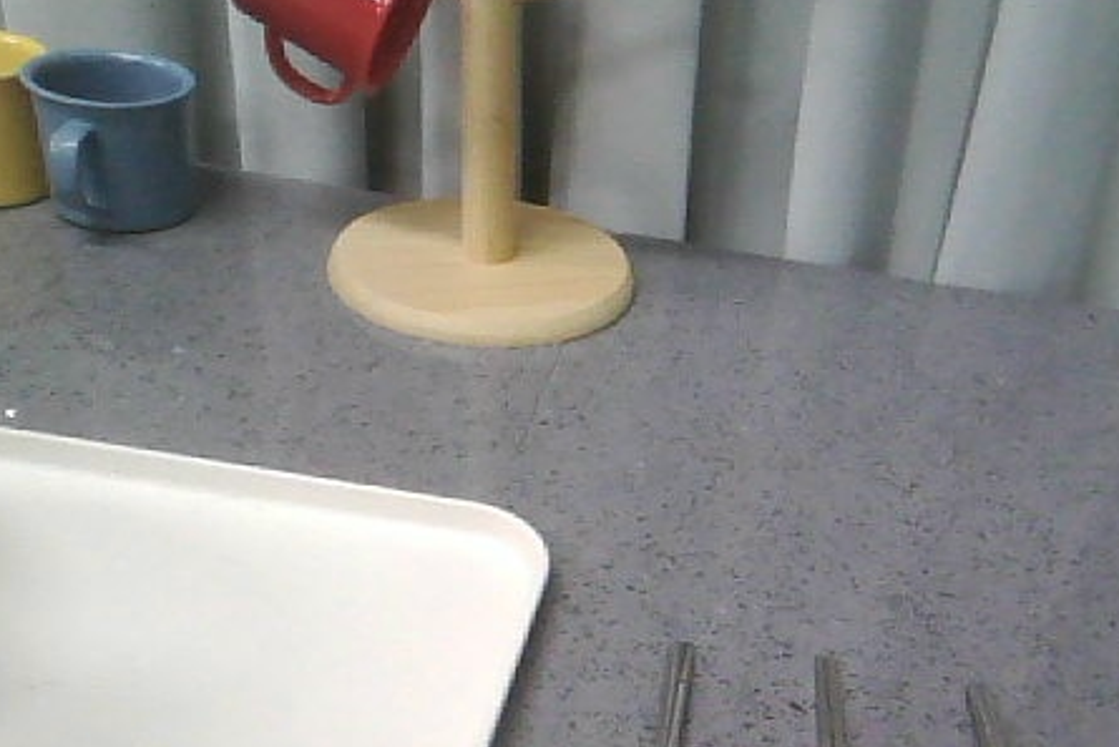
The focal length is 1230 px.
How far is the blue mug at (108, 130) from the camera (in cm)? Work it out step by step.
Physical span: about 9.0 cm
Opposite edges: (108, 51), (108, 230)
Span in pixels = 230 - 51 = 179 px
Distance from the camera = focal length * physical span / span in pixels = 1230 * 9.0 / 179 = 61.8 cm
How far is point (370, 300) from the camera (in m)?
0.57
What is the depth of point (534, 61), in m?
0.65
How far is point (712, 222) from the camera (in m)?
0.70
